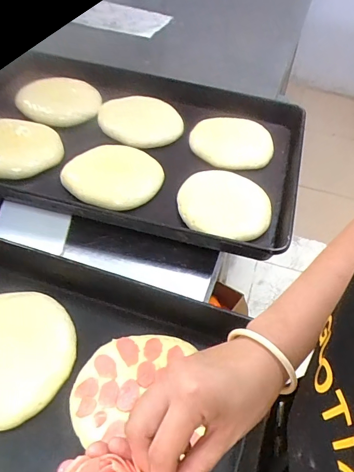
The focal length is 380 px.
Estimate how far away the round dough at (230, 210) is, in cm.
57.6
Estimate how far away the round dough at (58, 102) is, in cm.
67.9
